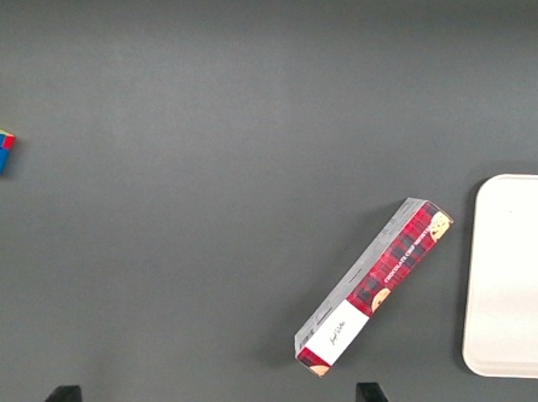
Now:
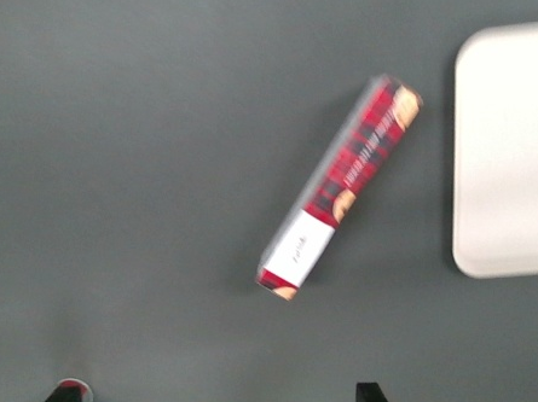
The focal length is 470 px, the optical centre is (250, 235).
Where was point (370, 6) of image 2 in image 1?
[414, 134]
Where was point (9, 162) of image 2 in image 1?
[81, 221]
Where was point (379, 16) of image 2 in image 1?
[420, 142]
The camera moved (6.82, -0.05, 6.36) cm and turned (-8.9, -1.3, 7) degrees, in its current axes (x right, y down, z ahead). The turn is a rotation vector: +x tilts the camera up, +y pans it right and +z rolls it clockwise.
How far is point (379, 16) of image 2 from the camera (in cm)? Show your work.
Match in image 1: (420, 142)
Lens distortion: small
With the camera's turn undone = (420, 142) rotated by (8.9, 1.3, -7) degrees = (423, 40)
Disparity in x = 423 - 379 = 44 px
Pixels from centre = 423 - 250 = 173 px
Depth = (focal length * move right - pixels from centre * move ahead) / disparity = (470 * 6.82 - 173 * 6.36) / 44 = (3205.4 - 1100.28) / 44 = 2105.12 / 44 = 47.8 cm
